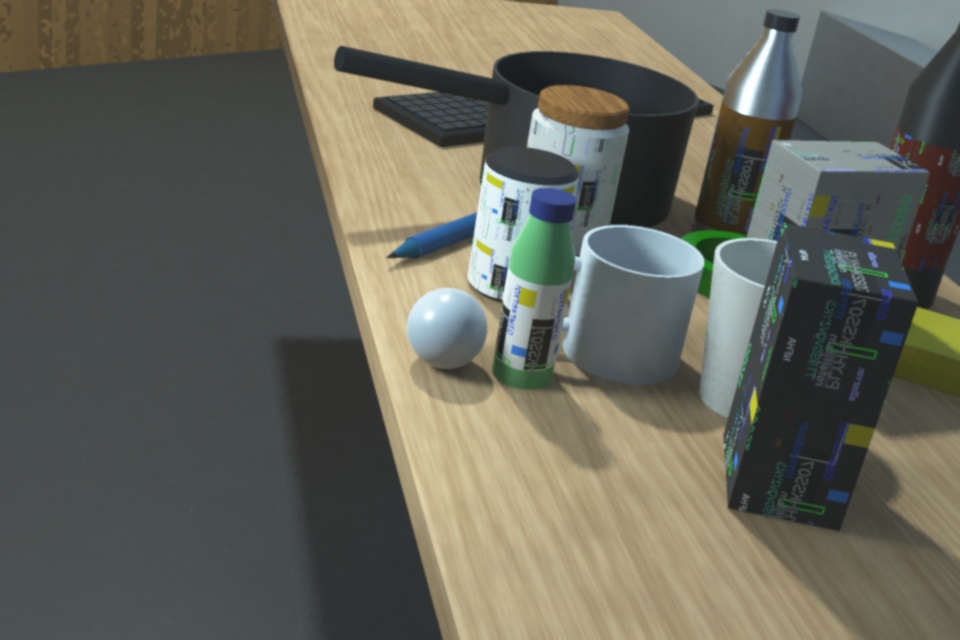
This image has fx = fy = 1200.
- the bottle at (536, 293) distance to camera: 0.81 m
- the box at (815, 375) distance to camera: 0.70 m
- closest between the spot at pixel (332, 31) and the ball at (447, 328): the ball at (447, 328)
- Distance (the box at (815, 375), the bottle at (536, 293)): 0.20 m
